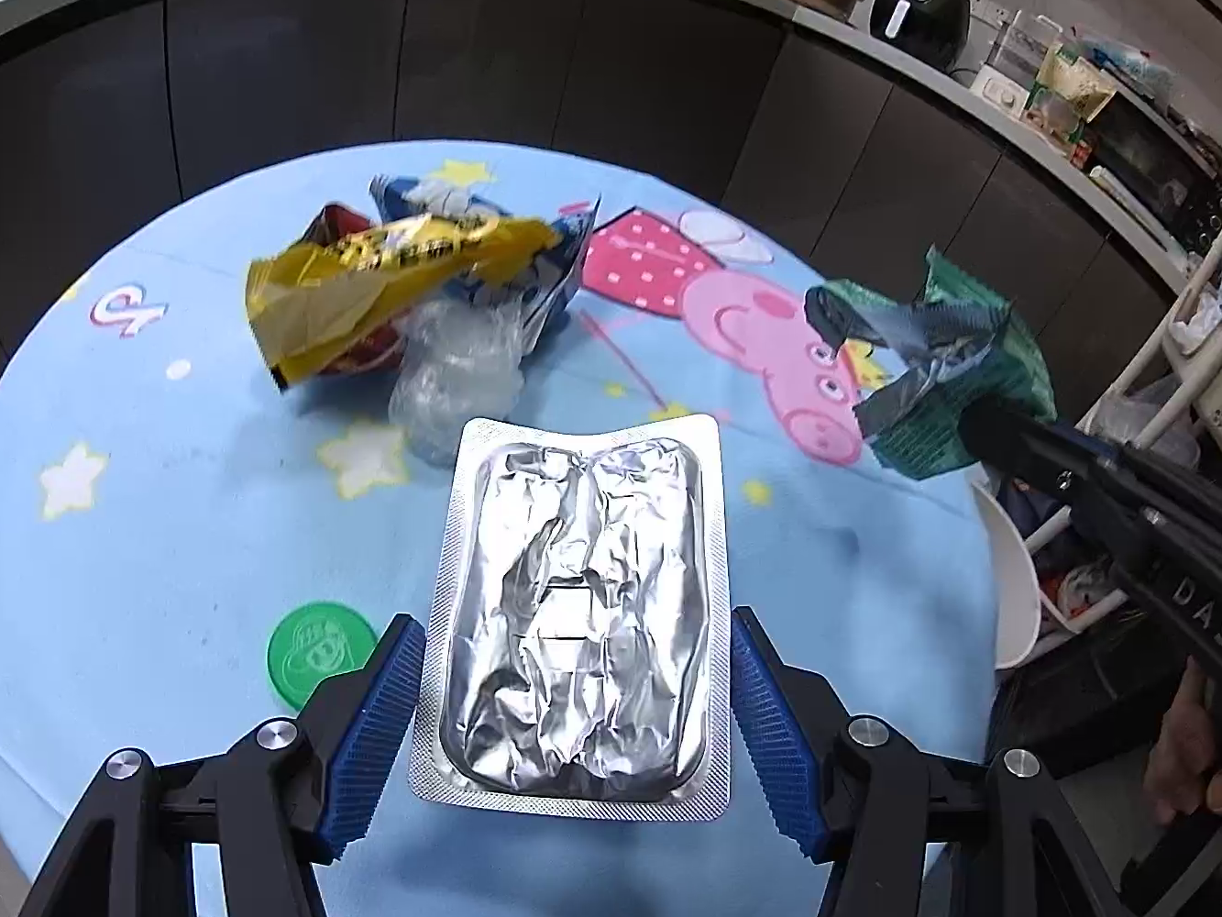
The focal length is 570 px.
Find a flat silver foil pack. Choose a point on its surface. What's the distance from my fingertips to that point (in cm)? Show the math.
Where the fingertips would meet: at (575, 634), depth ~ 13.1 cm
Flat silver foil pack: at (581, 614), depth ~ 11.4 cm
Forward = object depth - fingertip depth = 11.4 - 13.1 = -1.7 cm
Right of the fingertips ~ 0.1 cm
Down from the fingertips ~ -0.9 cm
Distance = sqrt(forward**2 + right**2 + down**2) = sqrt((-1.7)**2 + 0.1**2 + (-0.9)**2) = 1.9 cm
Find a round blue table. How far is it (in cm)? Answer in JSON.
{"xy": [132, 532], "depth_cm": 16.2}
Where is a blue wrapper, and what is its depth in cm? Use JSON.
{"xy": [566, 259], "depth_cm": 23.8}
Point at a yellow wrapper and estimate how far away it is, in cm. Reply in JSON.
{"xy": [379, 284], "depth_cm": 17.7}
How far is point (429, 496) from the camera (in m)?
0.201
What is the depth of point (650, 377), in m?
0.262
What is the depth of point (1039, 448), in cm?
11.6
